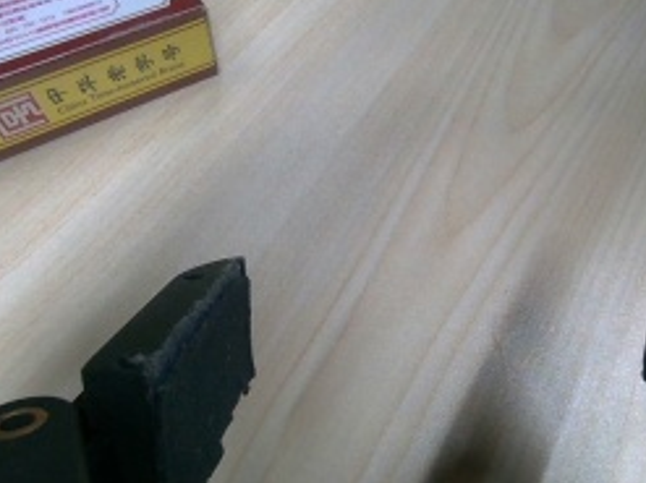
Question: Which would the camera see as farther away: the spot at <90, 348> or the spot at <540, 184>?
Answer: The spot at <540, 184>.

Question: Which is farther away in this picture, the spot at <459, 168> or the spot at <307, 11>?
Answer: The spot at <307, 11>.

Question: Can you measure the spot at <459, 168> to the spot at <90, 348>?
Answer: 0.10 m.

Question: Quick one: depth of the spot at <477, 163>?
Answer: 0.15 m.

